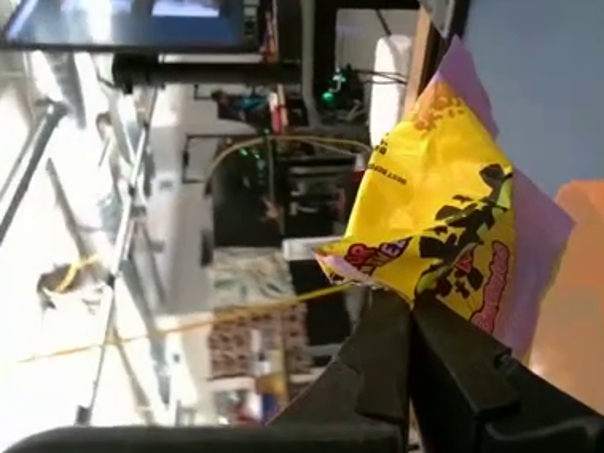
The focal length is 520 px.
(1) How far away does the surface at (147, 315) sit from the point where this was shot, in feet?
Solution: 14.7 feet.
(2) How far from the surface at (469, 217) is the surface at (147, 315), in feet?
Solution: 15.2 feet.
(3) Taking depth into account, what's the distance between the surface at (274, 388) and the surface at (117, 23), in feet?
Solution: 12.8 feet.
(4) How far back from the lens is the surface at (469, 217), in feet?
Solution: 0.3 feet.
